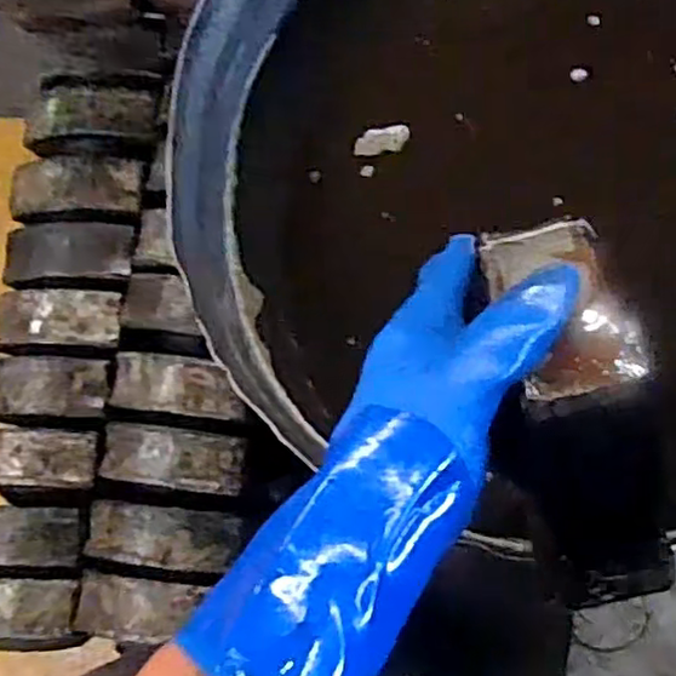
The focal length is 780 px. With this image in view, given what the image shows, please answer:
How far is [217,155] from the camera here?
0.689 metres

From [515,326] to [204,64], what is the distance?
0.424 m

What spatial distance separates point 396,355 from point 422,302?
0.142 ft

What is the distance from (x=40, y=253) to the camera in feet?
3.139

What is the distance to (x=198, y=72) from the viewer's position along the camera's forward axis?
0.655 meters

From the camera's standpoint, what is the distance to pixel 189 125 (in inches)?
25.55

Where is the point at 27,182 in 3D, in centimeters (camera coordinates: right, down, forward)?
(-32.1, -16.0, 98.2)

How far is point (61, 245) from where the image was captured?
95.1 cm

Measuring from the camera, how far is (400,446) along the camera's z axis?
0.310m

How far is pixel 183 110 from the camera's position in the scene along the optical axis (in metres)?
0.639

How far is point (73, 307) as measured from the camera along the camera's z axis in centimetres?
93.3

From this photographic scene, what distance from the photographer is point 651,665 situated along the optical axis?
2.482 ft

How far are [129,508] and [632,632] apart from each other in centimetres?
54.0

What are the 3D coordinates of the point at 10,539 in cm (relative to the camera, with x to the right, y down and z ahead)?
(-32.6, 21.7, 88.6)

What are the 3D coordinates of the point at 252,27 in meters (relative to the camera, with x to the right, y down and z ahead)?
(-0.057, -0.241, 0.689)
